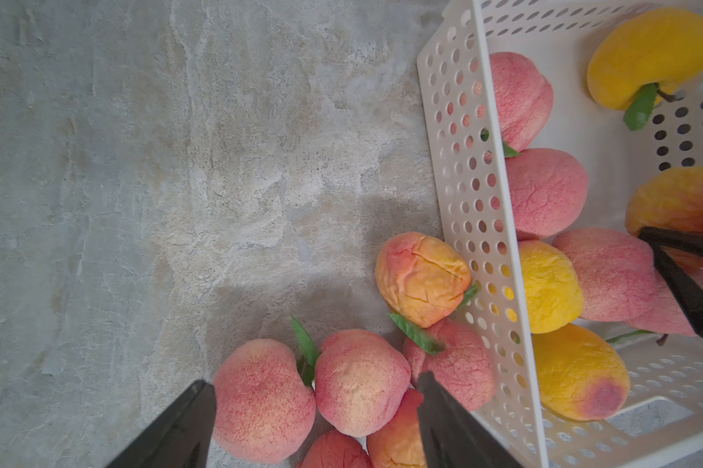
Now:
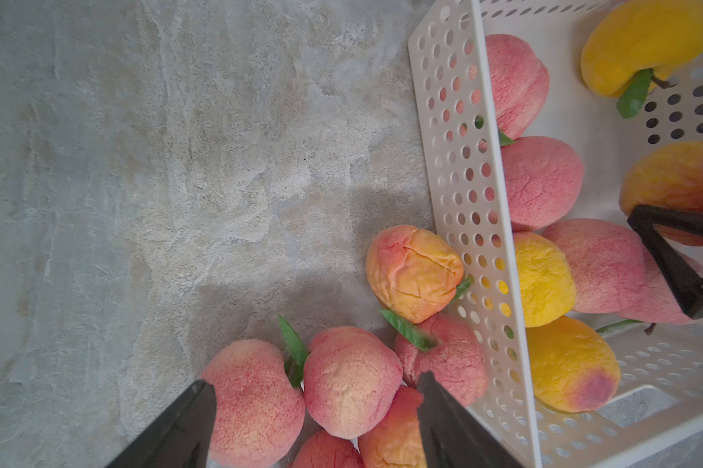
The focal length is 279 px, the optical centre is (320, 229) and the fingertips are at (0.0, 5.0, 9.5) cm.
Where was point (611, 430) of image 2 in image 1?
[621, 439]
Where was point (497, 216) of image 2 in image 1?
[503, 224]
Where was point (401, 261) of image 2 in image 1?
[409, 266]
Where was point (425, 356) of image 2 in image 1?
[433, 359]
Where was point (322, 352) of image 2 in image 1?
[333, 352]
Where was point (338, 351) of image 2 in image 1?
[348, 352]
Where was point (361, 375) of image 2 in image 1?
[370, 375]
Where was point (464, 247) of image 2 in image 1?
[471, 254]
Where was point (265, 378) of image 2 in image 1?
[279, 374]
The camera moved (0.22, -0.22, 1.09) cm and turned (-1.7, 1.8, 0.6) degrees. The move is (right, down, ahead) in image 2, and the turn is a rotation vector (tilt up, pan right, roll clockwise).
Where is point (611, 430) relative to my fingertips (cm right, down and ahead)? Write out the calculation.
In image 1: (621, 439)
Lens distortion: small
With the camera's turn undone = (621, 439) rotated by (1.7, -1.8, -0.6) degrees = (599, 417)
Disparity in y = 417 - 430 = -13 px
Pixels from centre = 417 - 229 = 188 px
Depth = (focal length * move down - pixels from centre * move ahead) / disparity = (279 * (-0.22) - 188 * 1.09) / (-13) = (-61.38 - 204.92) / (-13) = -266.3 / (-13) = 20.5 cm
Right of the camera: about 21.6 cm
Down from the camera: about 13.8 cm
From the fingertips = (right, down, depth) - fingertips = (21.6, 13.8, 20.5) - (0.0, 5.0, 9.5) = (21.6, 8.8, 11.0) cm
Would the fingertips close on that exact spot? no
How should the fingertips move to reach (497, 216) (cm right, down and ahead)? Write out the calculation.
In image 1: (503, 224)
Lens distortion: small
With the camera's turn undone = (503, 224) rotated by (1.7, -1.8, -0.6) degrees = (491, 214)
Disparity in x = 491 - 497 = -6 px, too small to triangulate
Depth: about 17.5 cm
Right of the camera = (x - centre x) * depth / focal length = (497 - 320) * 17.5 / 279 = 11.1 cm
Down from the camera = (y - centre y) * depth / focal length = (216 - 229) * 17.5 / 279 = -0.8 cm
From the fingertips = (right, down, depth) - fingertips = (11.1, -0.8, 17.5) - (0.0, 5.0, 9.5) = (11.1, -5.8, 8.0) cm
Would the fingertips close on that exact spot? no
